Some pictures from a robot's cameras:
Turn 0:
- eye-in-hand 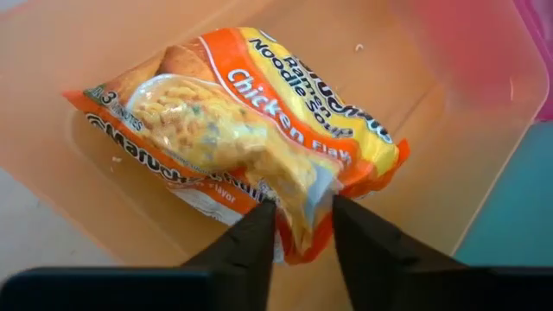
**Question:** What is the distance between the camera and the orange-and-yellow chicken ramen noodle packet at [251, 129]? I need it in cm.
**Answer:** 9.7

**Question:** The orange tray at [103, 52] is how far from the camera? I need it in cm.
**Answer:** 14.7

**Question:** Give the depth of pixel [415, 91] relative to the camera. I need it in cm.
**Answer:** 23.3

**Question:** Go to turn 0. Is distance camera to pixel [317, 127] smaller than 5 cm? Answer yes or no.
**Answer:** no

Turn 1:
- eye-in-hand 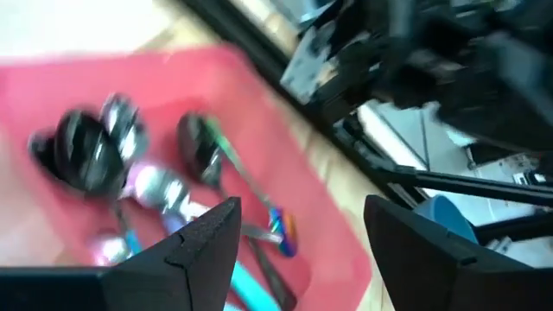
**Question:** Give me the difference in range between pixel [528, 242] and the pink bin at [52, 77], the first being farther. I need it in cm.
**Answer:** 28.0

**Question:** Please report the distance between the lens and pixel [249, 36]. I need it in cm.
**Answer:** 37.7

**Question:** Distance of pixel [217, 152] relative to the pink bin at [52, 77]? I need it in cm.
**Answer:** 12.9

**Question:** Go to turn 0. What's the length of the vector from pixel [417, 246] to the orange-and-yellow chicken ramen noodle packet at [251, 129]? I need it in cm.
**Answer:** 6.1

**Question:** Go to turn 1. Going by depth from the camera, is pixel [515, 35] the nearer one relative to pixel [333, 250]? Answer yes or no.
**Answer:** yes

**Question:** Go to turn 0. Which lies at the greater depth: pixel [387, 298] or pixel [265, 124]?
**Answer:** pixel [265, 124]

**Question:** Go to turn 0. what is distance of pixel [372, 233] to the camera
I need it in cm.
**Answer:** 7.3

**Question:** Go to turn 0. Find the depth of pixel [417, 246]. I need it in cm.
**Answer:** 6.6

